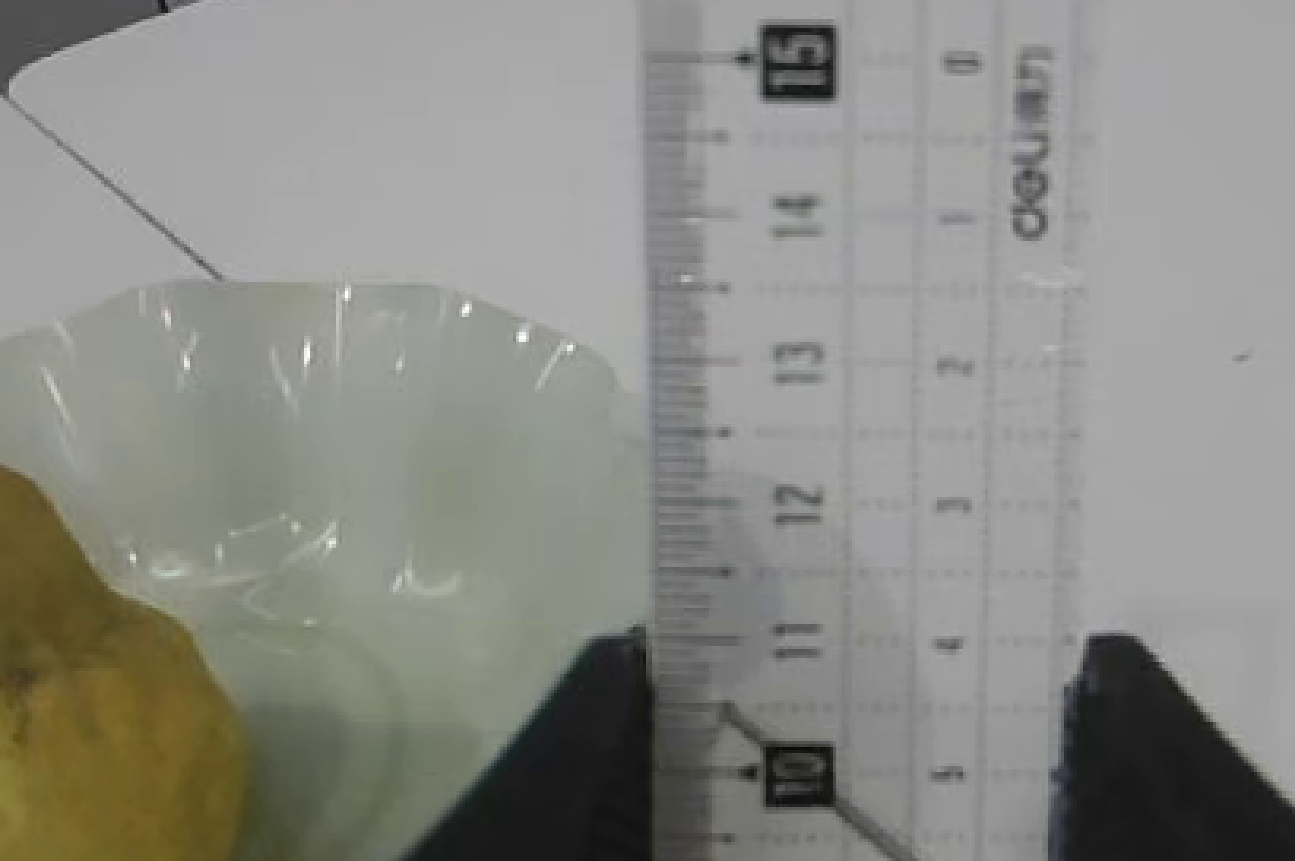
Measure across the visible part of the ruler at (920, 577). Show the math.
Real span: about 3.1 cm
Opposite edges: (653, 577), (1074, 577)
Apparent span = 1074 - 653 = 421 px
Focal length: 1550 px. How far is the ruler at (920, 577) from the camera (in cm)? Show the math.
Depth = focal length * real span / apparent span = 1550 * 3.1 / 421 = 11.4 cm
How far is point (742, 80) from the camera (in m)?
0.107
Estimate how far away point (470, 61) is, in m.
0.609
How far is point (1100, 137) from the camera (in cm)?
51.4
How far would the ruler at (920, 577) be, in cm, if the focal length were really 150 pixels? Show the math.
Depth = focal length * real span / apparent span = 150 * 3.1 / 421 = 1.1 cm
